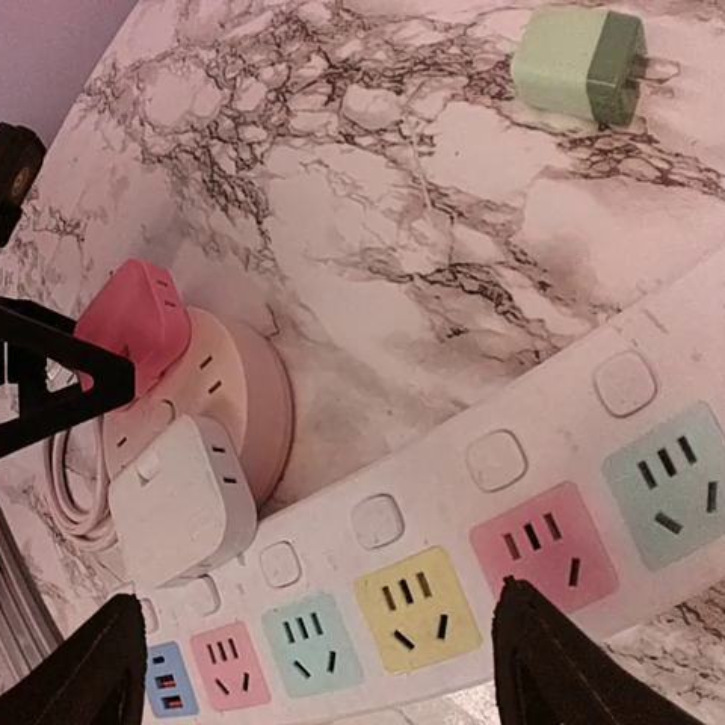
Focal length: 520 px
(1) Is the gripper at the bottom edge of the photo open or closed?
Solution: It is open.
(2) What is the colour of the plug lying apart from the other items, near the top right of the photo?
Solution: The plug is light green.
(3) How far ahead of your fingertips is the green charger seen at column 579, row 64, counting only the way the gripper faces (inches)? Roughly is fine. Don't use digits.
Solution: four inches
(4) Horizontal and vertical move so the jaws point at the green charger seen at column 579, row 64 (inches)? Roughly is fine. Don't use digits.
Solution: four inches right, five inches up
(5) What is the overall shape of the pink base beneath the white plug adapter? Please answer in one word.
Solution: Round
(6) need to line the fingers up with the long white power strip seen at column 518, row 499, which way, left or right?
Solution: right
